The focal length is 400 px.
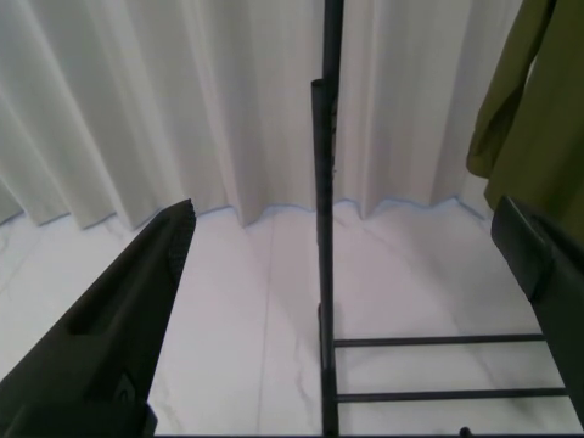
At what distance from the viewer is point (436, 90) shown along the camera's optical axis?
1075 mm

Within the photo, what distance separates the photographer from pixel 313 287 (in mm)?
1151

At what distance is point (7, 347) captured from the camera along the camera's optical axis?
104.3 centimetres

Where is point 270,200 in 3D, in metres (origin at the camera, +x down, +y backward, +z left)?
(-0.067, -1.418, 0.081)

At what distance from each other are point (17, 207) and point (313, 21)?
1160 millimetres

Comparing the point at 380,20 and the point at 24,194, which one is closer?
the point at 380,20

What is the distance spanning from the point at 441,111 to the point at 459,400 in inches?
30.07

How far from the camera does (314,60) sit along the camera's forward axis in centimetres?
103.4

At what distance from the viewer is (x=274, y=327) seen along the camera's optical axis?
3.505 ft

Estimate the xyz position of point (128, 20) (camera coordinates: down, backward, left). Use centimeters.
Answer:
(-47.8, -96.0, 39.5)

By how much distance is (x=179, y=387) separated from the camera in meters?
0.96

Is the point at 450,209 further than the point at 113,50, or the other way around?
the point at 450,209

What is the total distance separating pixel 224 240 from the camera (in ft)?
4.32

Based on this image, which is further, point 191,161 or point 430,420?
point 191,161

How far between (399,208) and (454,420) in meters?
0.72

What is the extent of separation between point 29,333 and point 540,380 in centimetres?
130.4

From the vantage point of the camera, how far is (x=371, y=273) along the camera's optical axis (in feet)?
3.88

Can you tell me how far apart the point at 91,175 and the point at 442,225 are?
115.7 cm

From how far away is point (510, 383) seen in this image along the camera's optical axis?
0.91m

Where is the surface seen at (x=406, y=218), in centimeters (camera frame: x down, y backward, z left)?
(-0.2, -134.8, -39.0)

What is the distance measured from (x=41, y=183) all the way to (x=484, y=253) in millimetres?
1430
